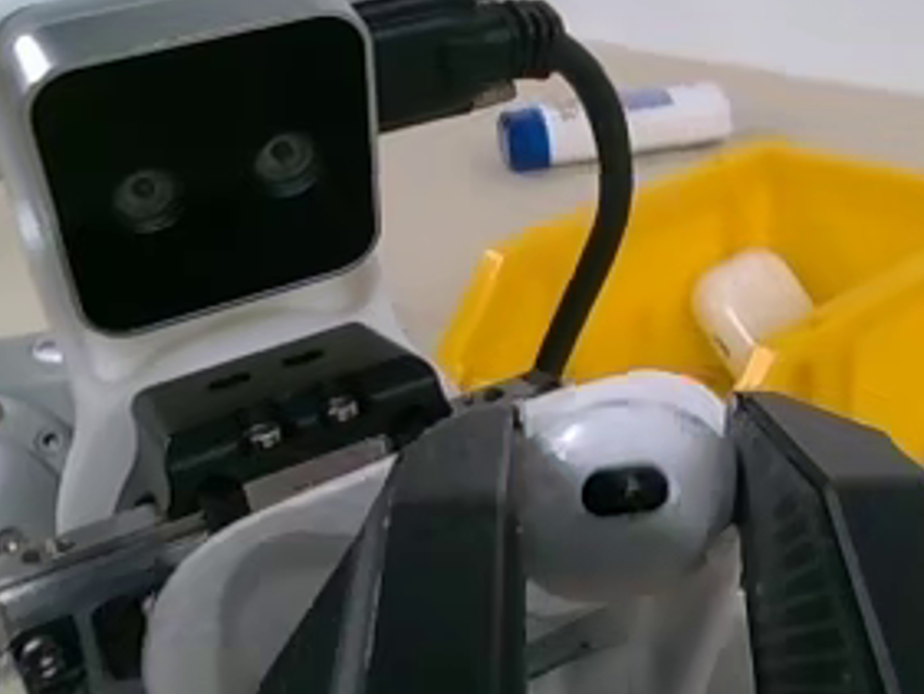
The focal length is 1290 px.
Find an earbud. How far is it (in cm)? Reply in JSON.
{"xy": [623, 495], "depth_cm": 9.6}
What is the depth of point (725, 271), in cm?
50.1
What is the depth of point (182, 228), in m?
0.167
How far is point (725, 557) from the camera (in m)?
0.103
